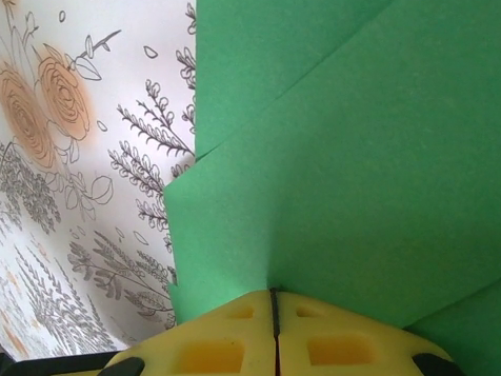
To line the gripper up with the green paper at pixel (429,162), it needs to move 21 mm right.
